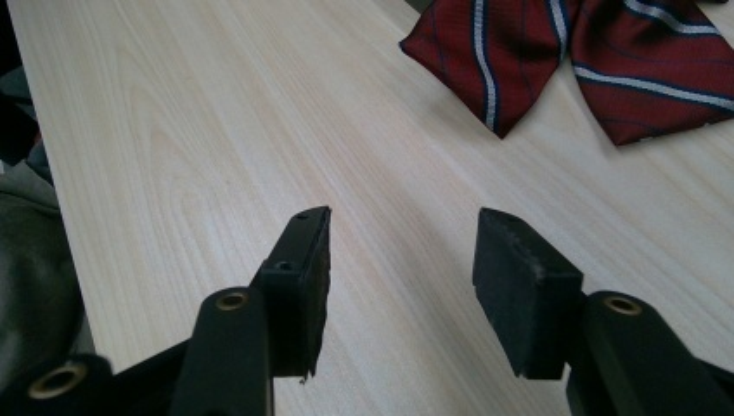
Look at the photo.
Range to the surface at [397, 82]? In centimetres, please. Leave out the unit.
=> 18.9
Range to the surface at [726, 127]? In centimetres, please. Leave out the unit.
=> 14.8
Range to the surface at [554, 227]? In centimetres, please. Leave out the unit.
=> 15.0
Range to the surface at [485, 156]? In centimetres, please. Leave out the unit.
=> 16.6
Range to the surface at [262, 51]? In centimetres, please. Leave out the unit.
=> 21.7
Range to the surface at [272, 148]? In centimetres, please. Leave out the unit.
=> 19.3
